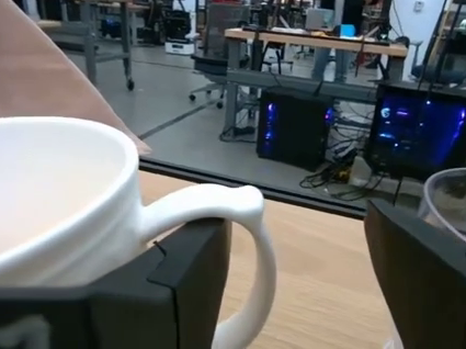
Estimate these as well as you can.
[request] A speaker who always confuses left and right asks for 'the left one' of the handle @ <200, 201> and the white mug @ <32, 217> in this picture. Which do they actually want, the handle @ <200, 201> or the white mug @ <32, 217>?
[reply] the handle
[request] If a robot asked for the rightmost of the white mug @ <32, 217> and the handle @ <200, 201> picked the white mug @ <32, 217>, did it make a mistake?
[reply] yes
